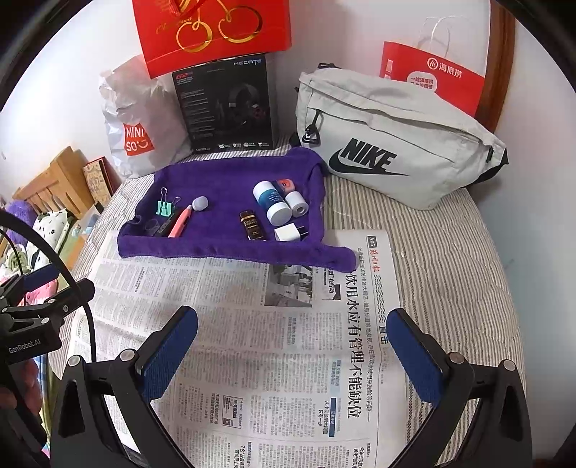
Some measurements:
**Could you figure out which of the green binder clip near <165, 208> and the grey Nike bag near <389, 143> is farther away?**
The green binder clip.

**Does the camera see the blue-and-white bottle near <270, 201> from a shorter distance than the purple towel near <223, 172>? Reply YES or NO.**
YES.

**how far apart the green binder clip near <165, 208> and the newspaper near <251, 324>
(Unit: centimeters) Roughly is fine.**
~27 centimeters.

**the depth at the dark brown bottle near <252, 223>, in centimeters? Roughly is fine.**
~33 centimeters.

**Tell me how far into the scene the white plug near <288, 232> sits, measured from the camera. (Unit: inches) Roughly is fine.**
~12 inches.

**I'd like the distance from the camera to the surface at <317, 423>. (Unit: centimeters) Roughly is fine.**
~18 centimeters.

